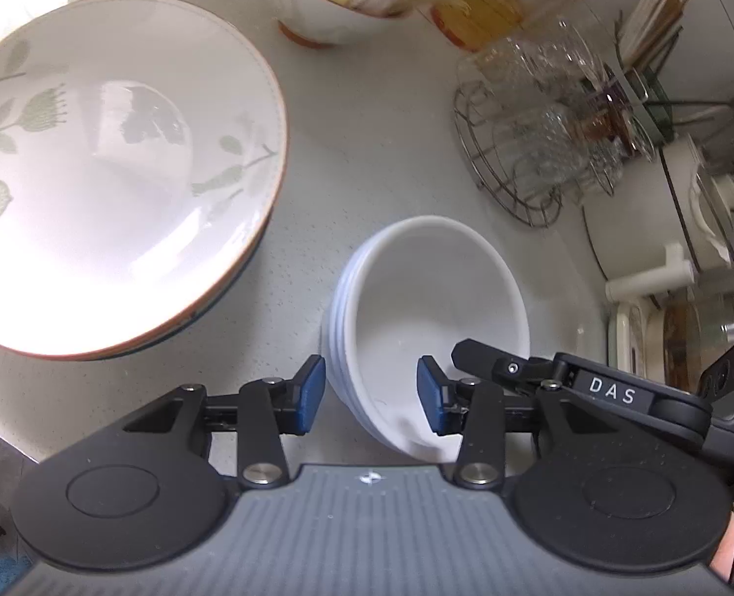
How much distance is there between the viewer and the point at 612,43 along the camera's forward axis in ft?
0.94

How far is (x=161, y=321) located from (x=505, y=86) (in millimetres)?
285

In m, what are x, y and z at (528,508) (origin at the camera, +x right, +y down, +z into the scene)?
(0.026, 0.035, 0.049)

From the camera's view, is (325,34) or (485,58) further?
(485,58)

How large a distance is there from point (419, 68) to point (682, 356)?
1.485 feet

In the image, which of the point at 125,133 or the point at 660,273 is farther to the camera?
the point at 660,273

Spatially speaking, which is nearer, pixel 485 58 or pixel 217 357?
pixel 217 357

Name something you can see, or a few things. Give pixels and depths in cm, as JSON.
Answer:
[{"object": "white bowls", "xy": [422, 314], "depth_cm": 20.8}, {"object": "plates", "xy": [118, 177], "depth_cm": 14.8}]

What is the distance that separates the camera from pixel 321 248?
8.37 inches

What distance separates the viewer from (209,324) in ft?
0.56

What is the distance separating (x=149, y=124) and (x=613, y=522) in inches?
9.00

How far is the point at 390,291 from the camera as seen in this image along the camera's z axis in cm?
19.3

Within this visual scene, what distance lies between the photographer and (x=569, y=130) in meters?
0.23

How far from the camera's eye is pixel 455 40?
34.3 centimetres

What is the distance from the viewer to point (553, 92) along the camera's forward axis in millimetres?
224

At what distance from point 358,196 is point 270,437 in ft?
0.61

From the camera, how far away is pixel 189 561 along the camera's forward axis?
0.04 metres

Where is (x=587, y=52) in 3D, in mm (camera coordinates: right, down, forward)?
(181, -197, 209)
